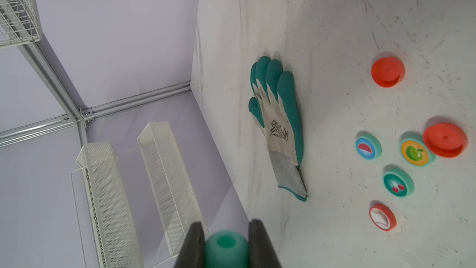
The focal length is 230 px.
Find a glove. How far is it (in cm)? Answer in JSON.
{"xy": [272, 106], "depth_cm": 37.9}
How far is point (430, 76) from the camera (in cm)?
19.1
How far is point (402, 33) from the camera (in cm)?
20.2
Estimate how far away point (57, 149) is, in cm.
72.6
